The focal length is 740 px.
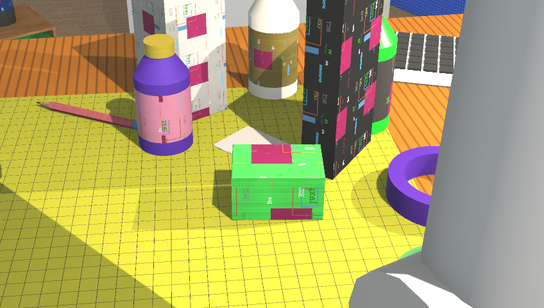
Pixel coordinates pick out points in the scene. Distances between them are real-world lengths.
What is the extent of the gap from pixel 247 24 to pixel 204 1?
2.095 meters

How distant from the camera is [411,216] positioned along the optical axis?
661 mm

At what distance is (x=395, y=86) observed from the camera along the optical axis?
2.933 ft

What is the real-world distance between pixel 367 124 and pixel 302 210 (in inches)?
5.73

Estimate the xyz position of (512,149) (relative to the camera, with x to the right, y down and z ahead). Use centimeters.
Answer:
(7.8, -0.1, 24.1)

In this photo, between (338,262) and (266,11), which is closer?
(338,262)

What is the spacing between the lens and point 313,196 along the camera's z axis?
0.650 metres

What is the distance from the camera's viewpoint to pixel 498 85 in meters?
0.234

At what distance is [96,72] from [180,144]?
224mm

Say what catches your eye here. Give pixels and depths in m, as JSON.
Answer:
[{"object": "pencil", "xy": [90, 115], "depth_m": 0.809}, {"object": "bottle", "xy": [163, 98], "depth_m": 0.719}, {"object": "box", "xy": [277, 182], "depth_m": 0.642}]

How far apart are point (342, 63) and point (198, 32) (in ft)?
0.598

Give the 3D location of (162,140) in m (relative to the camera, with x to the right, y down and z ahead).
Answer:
(-0.109, -0.014, 0.743)

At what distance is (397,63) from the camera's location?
908 mm

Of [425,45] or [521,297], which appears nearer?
[521,297]

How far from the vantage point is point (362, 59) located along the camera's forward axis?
69.6 centimetres

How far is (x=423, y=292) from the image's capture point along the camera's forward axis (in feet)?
0.927

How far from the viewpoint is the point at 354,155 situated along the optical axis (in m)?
0.751

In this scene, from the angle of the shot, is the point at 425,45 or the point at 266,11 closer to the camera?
the point at 266,11
